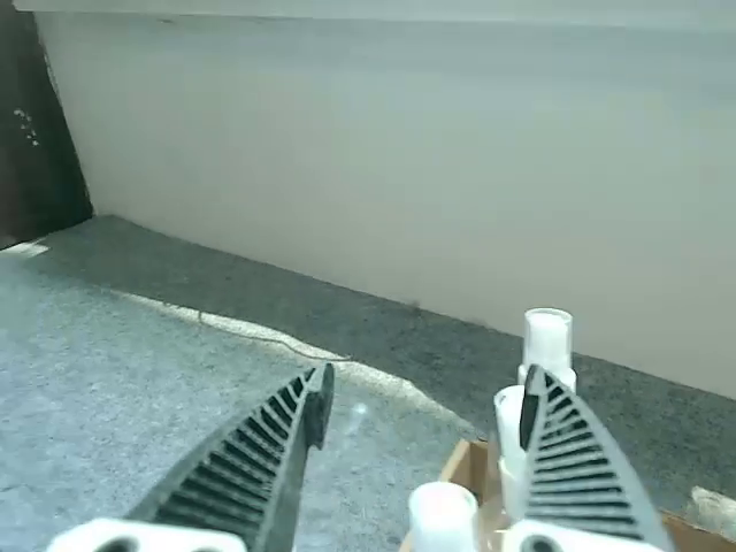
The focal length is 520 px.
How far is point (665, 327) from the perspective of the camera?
372mm

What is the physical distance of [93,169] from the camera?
0.638 m

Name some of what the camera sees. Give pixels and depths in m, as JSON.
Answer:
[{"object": "pale wall", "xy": [403, 150], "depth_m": 0.414}, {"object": "spray tops", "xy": [547, 337], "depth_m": 0.206}]

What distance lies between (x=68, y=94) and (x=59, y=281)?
22.8 cm

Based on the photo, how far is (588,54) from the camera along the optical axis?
12.61 inches

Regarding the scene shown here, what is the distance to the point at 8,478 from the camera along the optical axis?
31.7 centimetres

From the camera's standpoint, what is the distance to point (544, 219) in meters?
0.381

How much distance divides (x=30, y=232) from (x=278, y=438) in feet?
2.156

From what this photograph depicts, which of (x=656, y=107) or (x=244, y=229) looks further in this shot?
(x=244, y=229)

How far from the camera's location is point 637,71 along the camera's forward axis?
0.312 meters

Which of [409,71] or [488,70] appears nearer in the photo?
[488,70]

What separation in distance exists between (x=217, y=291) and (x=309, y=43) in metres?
0.242

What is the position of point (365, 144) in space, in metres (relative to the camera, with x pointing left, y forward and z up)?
(0.013, 0.429, 0.110)

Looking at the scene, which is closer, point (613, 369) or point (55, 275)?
point (613, 369)

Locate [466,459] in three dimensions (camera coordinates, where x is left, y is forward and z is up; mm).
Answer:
(-46, 280, -98)

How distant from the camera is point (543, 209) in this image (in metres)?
0.378

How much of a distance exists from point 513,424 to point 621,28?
25.6 centimetres

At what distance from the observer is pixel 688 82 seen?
0.301 metres
